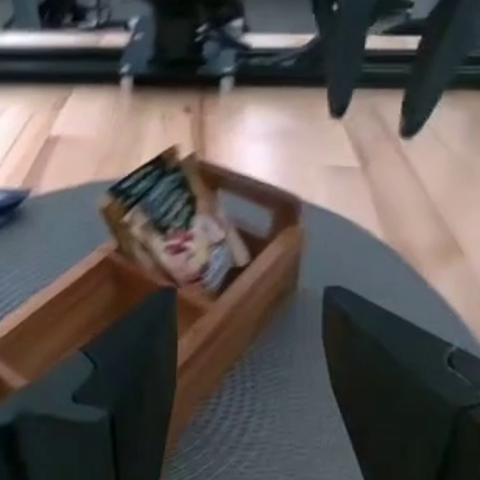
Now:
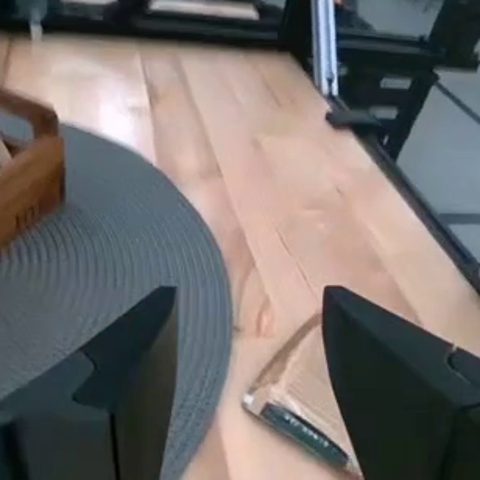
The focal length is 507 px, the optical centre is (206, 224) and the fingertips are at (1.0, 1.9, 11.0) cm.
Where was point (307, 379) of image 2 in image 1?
out of view
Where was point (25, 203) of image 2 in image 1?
[267, 302]
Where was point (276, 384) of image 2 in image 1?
out of view
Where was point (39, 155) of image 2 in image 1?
[285, 250]
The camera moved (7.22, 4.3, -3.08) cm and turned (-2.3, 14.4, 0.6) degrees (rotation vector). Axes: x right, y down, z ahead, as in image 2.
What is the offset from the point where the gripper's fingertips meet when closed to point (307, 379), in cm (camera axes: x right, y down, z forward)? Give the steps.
Match in image 1: out of view, so can't triangulate
Depth ~ 25.0 cm
Right of the camera = (x - centre x) * depth / focal length = (307 - 206) * 25.0 / 507 = 5.0 cm
Down from the camera = (y - centre y) * depth / focal length = (379 - 224) * 25.0 / 507 = 7.6 cm
Offset = (right, down, depth) - fingertips = (5.0, 7.6, 25.0) - (1.0, 1.9, 11.0) = (4.0, 5.7, 14.0) cm
Between the fingers? no
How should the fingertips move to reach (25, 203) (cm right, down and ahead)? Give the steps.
Match in image 1: (267, 302)
Lens distortion: small
Without the rotation = (267, 302) rotated by (2.3, -14.4, -0.6) degrees = (140, 281)
Disparity in x = 140 - 25 = 115 px
Pixels from centre = 140 - 206 = -66 px
Depth = (focal length * move right - pixels from centre * move ahead) / disparity = (507 * 7.22 - (-66) * (-3.08)) / 115 = (3660.54 - 203.28) / 115 = 3457.26 / 115 = 30.1 cm
Right of the camera = (x - centre x) * depth / focal length = (25 - 206) * 30.1 / 507 = -10.7 cm
Down from the camera = (y - centre y) * depth / focal length = (203 - 224) * 30.1 / 507 = -1.2 cm
Offset = (right, down, depth) - fingertips = (-10.7, -1.2, 30.1) - (1.0, 1.9, 11.0) = (-11.7, -3.1, 19.1) cm
Between the fingers? no
